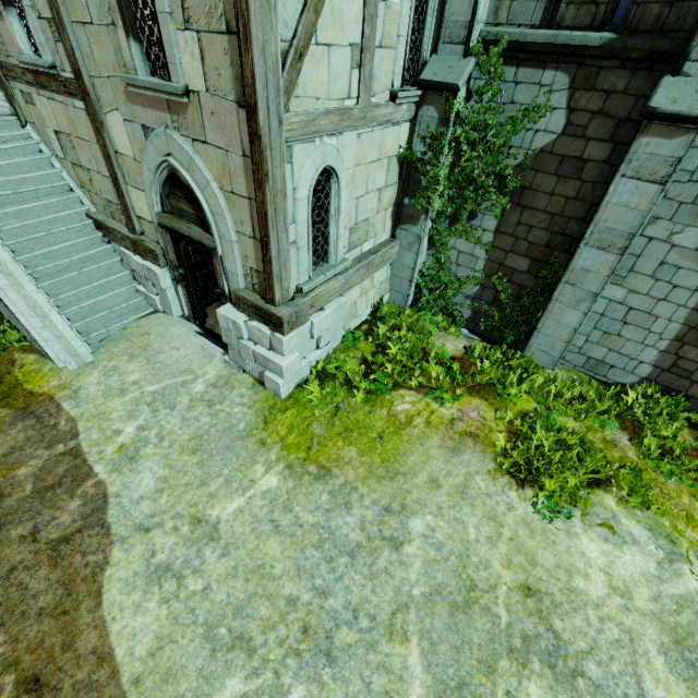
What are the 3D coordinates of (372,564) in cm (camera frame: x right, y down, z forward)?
(33, 302, 489)

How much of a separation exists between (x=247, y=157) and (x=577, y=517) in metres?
7.12

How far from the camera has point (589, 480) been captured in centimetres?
562

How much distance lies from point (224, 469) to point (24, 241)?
692 cm

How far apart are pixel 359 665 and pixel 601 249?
24.0 feet

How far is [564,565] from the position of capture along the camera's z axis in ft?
16.0

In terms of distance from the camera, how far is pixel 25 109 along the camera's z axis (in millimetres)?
8086

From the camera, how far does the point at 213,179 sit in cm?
541

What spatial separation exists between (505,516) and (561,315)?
413 centimetres

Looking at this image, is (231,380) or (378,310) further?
(378,310)

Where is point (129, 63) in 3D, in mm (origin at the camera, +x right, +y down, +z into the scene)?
(-3254, -4223, 5168)

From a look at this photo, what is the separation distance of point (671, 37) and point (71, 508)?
11103mm

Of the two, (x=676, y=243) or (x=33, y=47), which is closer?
(x=676, y=243)

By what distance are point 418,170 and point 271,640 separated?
8.28 metres

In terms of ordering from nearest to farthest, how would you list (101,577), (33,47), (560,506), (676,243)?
1. (101,577)
2. (560,506)
3. (676,243)
4. (33,47)

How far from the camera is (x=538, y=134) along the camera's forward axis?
6438mm

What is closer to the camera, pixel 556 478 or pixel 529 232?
pixel 556 478

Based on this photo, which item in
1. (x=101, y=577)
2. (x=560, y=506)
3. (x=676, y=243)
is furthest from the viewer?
(x=676, y=243)

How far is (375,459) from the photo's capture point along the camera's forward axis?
604 cm

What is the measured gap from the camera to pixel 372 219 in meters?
7.55

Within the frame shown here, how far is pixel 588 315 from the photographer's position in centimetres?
680

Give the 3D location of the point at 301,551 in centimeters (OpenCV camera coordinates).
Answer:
(-67, 288, 496)

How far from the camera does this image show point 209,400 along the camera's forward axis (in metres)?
6.89
